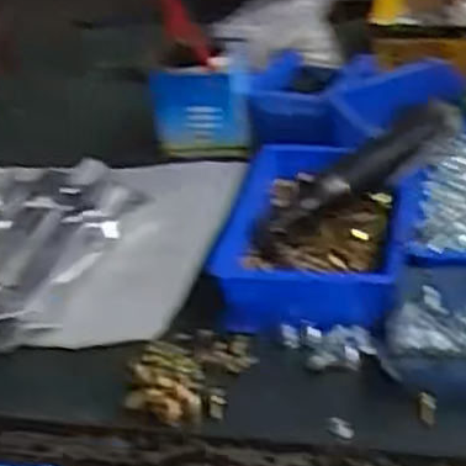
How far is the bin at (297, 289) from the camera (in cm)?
75.1
